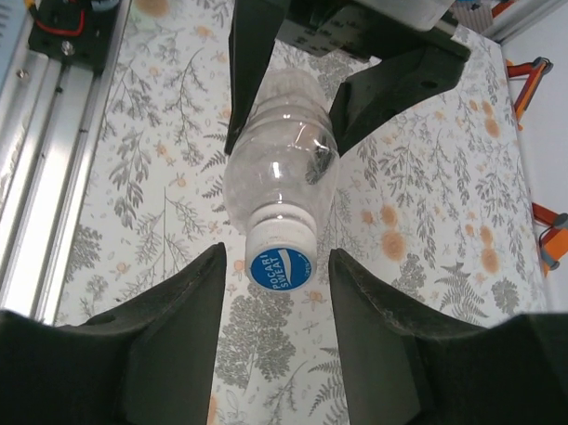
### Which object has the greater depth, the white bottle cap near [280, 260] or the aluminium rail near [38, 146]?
The aluminium rail, by depth.

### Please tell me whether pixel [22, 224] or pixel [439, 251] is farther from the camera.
The more distant is pixel [439, 251].

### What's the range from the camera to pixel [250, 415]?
Estimated at 0.363 meters.

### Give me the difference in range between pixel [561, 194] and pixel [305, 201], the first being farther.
Depth difference is 0.497 meters.

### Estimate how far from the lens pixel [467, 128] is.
Estimated at 0.647 meters.

